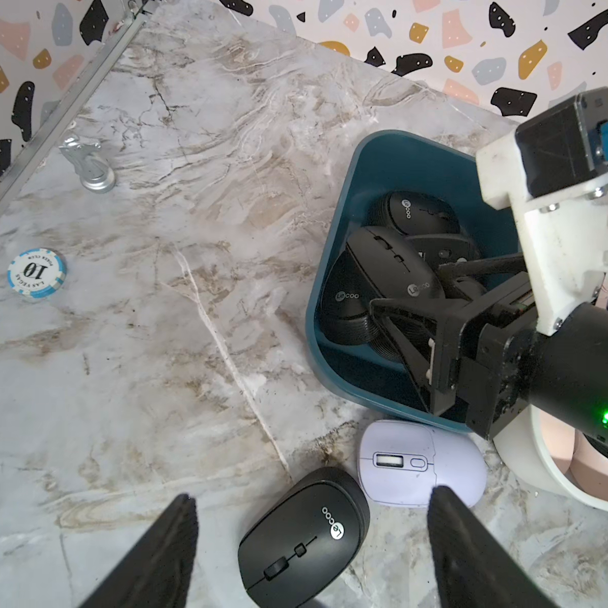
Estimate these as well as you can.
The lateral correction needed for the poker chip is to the left.
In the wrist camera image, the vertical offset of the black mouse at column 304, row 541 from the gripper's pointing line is 0.140m down.
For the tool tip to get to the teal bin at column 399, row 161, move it 0.092m right, 0.062m up and 0.305m forward.
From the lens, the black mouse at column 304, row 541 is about 0.228m away.
